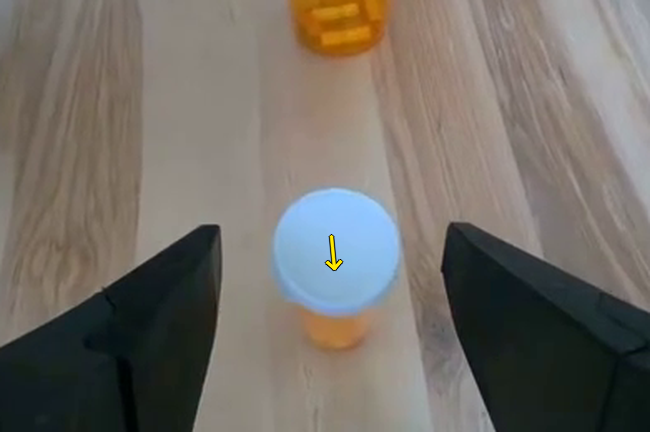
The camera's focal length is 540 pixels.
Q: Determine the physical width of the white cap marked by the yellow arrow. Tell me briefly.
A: Roughly 2.6 centimetres.
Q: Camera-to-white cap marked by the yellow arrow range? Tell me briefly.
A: 11.0 centimetres.
